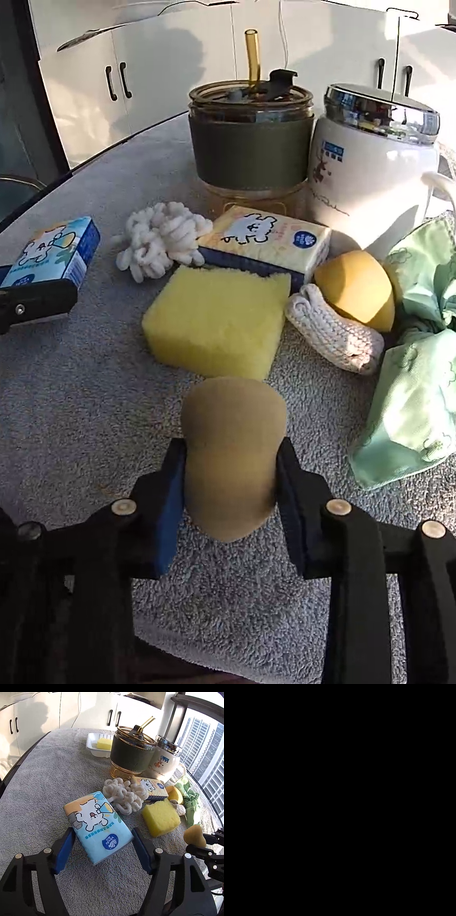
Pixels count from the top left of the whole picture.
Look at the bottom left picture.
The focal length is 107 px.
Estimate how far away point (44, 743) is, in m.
0.338
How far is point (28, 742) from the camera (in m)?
0.581
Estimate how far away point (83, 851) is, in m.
0.131
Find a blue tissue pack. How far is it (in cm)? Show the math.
Location: (98, 824)
Opposite edges: (77, 836), (117, 813)
Size in pixels = √((117 − 77)² + (836 − 813)²) = 46 px
Physical size ≈ 4.9 cm
Depth = focal length × physical size / size in pixels = 107 × 4.9 / 46 = 11.4 cm
